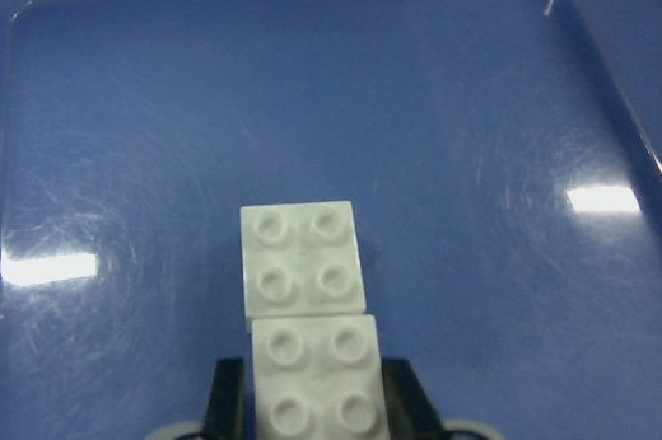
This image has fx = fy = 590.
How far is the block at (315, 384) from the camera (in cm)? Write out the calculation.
Actual size: about 3.1 cm
Edges: (255, 388), (381, 381)
Size in the image = sqrt((381 - 255)^2 + (388 - 381)^2) = 126 px
Depth = focal length * actual size / size in the image = 590 * 3.1 / 126 = 14.5 cm
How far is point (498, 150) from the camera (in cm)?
19.9
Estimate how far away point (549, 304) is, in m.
0.174
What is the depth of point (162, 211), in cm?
18.6
